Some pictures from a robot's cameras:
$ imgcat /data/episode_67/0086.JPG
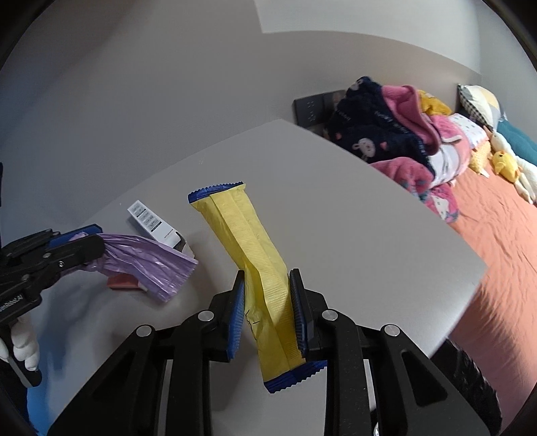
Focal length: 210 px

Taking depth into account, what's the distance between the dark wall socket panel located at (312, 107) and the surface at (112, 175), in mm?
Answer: 499
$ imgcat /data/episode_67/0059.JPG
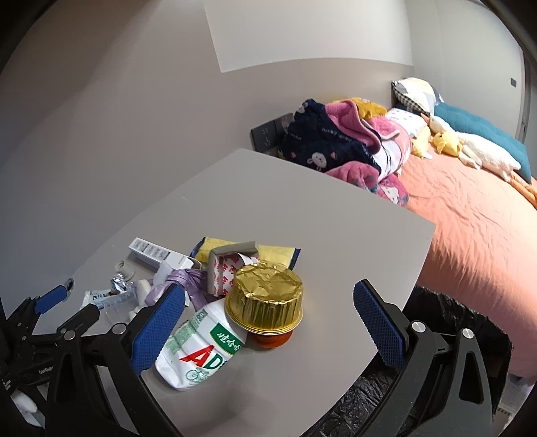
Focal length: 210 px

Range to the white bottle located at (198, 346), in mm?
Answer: 166
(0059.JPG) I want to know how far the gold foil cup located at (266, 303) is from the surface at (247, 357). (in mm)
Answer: 80
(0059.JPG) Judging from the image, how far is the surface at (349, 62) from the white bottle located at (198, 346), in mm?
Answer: 1086
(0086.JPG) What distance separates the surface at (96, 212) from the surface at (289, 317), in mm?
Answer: 500
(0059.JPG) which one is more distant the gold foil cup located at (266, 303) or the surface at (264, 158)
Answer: surface at (264, 158)
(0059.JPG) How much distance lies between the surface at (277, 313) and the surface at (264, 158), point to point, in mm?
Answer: 384
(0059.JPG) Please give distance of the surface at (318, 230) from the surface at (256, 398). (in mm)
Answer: 231
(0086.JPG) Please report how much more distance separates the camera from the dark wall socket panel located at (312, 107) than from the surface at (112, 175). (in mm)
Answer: 121
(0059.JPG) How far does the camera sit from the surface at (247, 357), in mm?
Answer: 186
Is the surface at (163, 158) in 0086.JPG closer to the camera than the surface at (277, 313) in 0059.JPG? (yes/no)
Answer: no
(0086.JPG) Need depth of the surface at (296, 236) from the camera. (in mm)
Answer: 222
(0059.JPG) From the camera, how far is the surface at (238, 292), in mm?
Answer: 178
